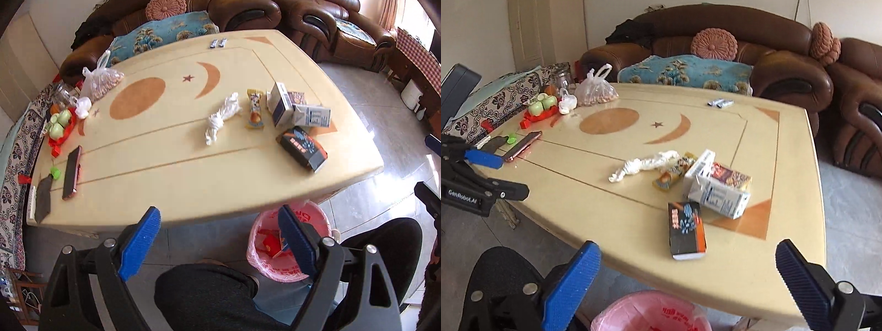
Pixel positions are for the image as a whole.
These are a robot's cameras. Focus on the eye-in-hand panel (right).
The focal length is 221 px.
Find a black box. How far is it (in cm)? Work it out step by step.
Location: (687, 230)
Edges: (669, 231), (703, 228)
Size in pixels = √((703 − 669)² + (231 − 228)²) = 34 px
Physical size ≈ 5.1 cm
Distance from the camera = focal length × physical size ÷ size in pixels = 221 × 5.1 ÷ 34 = 33.1 cm
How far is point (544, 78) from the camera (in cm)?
158.7
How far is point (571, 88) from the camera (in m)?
0.852
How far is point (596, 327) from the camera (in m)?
0.375
